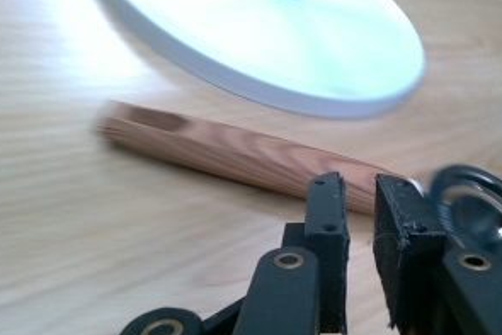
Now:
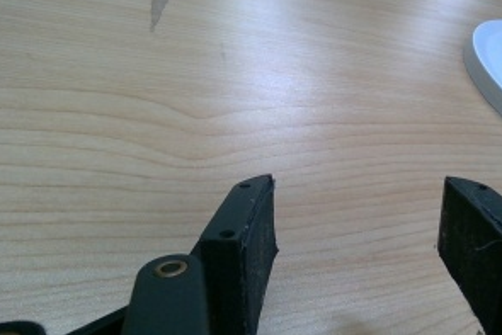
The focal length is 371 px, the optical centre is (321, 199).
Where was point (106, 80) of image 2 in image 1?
out of view
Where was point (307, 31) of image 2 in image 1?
out of view
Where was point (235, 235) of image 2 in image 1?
on the gripper
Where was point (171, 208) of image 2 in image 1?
out of view
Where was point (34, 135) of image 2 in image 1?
out of view
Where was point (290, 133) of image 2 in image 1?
out of view
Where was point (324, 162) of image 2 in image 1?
out of view
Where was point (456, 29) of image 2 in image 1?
out of view
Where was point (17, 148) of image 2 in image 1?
out of view
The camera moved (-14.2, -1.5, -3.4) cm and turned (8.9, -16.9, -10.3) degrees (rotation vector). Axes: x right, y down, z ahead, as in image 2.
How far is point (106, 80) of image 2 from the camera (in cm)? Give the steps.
Same point in image 1: out of view, so can't triangulate
Estimated depth ≈ 15.7 cm
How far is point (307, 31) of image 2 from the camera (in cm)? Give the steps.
Same point in image 1: out of view, so can't triangulate
Estimated depth ≈ 23.5 cm
